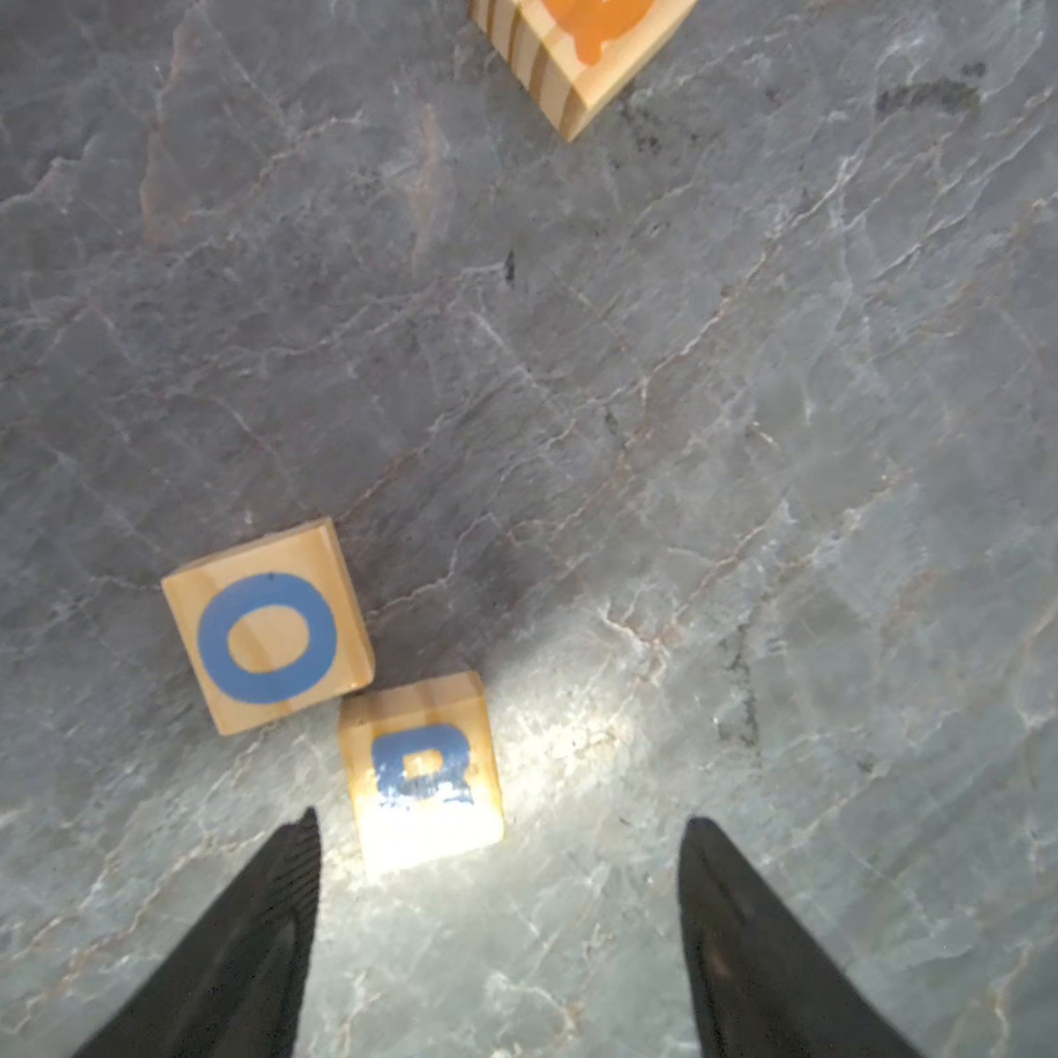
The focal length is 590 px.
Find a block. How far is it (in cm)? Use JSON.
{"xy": [414, 733], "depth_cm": 11.6}
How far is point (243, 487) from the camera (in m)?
0.12
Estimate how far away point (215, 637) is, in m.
0.11
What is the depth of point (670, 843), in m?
0.14
